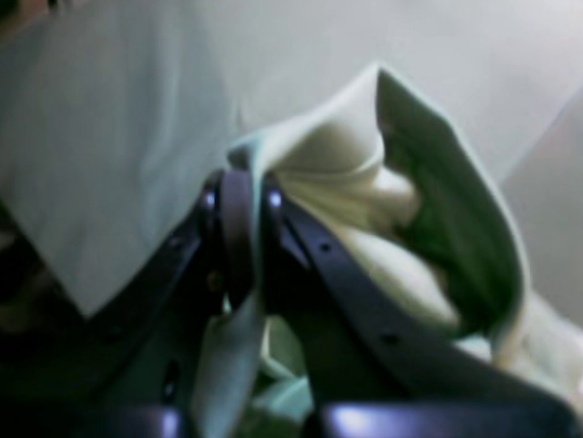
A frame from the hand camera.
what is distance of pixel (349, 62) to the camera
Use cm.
33.7 centimeters
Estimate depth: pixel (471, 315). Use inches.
8.5 inches
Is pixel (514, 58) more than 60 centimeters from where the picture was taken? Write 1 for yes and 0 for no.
0
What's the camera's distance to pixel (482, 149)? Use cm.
30.1 centimeters
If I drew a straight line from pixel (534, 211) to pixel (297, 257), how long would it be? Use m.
0.268 meters
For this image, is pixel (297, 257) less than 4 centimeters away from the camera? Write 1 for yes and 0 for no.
0
